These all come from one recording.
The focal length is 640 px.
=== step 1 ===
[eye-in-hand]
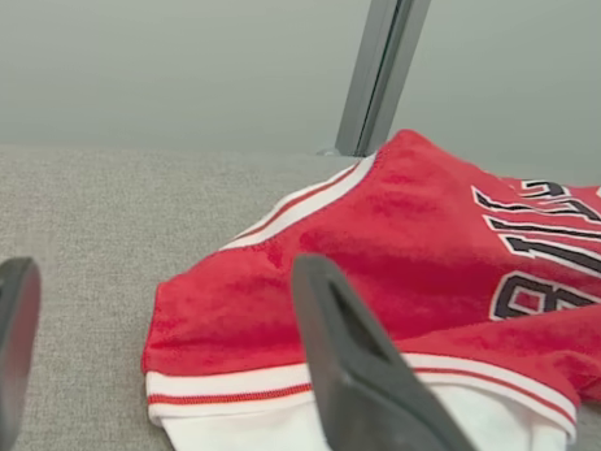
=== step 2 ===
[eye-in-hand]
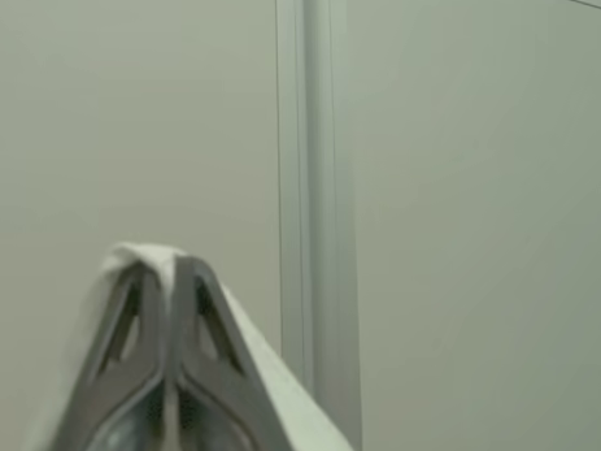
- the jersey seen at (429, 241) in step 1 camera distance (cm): 26.0
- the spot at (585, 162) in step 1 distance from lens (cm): 84.1
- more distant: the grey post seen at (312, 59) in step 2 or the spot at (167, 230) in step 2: grey post seen at (312, 59) in step 2
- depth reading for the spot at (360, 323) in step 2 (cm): 49.0
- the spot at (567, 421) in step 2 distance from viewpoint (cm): 57.9
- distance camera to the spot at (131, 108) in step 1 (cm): 67.1
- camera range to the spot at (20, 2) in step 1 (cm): 57.9
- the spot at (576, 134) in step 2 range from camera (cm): 63.9
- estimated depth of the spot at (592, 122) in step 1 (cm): 83.6
